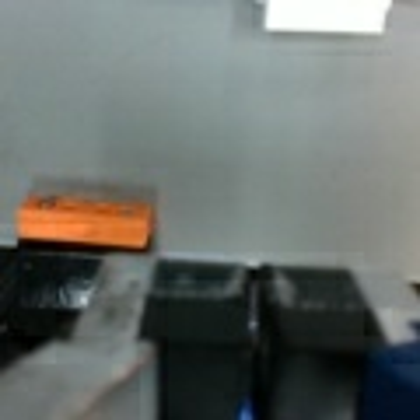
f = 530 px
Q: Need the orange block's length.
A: 5.8 centimeters
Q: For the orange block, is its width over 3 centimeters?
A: No
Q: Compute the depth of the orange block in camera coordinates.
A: 23.7 centimeters
